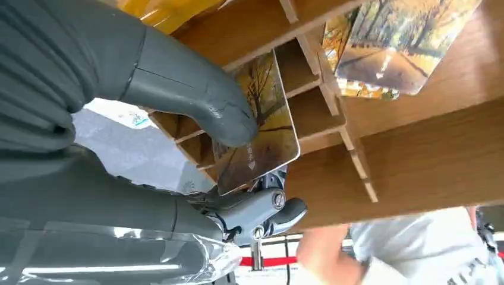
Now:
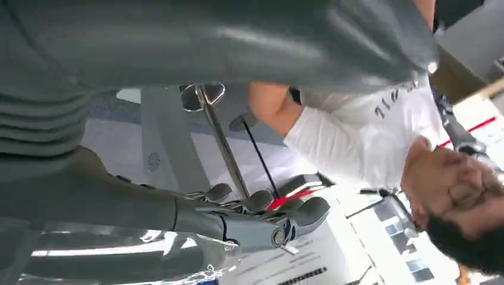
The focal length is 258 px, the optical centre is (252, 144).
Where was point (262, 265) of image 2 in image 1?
out of view
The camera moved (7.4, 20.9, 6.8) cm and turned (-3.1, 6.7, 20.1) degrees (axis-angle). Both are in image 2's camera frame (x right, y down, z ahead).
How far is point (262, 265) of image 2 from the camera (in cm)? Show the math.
Same point in image 1: out of view, so can't triangulate
Depth ≈ 505.8 cm
